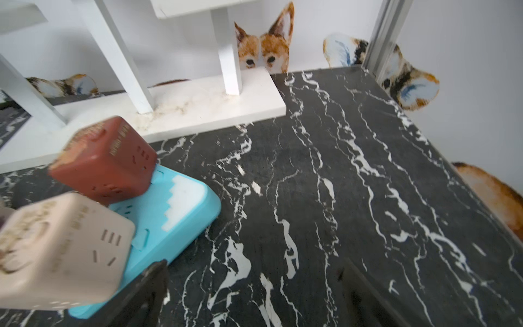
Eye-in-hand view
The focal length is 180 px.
Gripper-to-brown cube adapter at (105,161) alignment offset, please. Use centimetres. 12.6cm to the left; 2.3cm up
how far sideways is the beige cube adapter at (56,248) from the tool tip
Use centimetres. 11.7cm to the left
what sideways move puts the gripper in line with the turquoise power strip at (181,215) in centimetres? 6.6cm to the left
What is the remaining forward travel for the fingers to reach the turquoise power strip in centimetres? 6.4cm
What is the depth gap between the gripper fingertips and the brown cube adapter at (105,161), along the approach direction only in centimetres? 7.5cm
